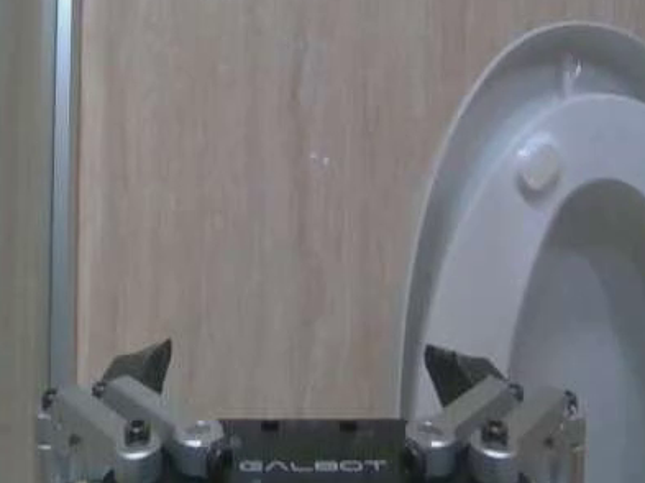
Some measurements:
Query: Tell me the distance from the camera to point <260, 151>.
[A] 21.3cm
[B] 41.9cm
[C] 10.9cm
[D] 82.4cm
Result: [D]
Query: distance camera point <215, 197>
[A] 37.3cm
[B] 80.5cm
Result: [B]
Query: i need the depth for point <350, 319>
[A] 82.6cm
[B] 40.4cm
[C] 57.7cm
Result: [A]
Query: Length of the straight line joining point <276, 375> and point <350, 319>?
[A] 8.1cm
[B] 12.8cm
[C] 20.1cm
[D] 5.1cm
Result: [B]
Query: What's the range from the camera to point <276, 375>?
[A] 79.8cm
[B] 111.9cm
Result: [A]
Query: Estimate the camera's range to point <255, 117>.
[A] 58.5cm
[B] 82.7cm
[C] 116.9cm
[D] 41.4cm
Result: [B]
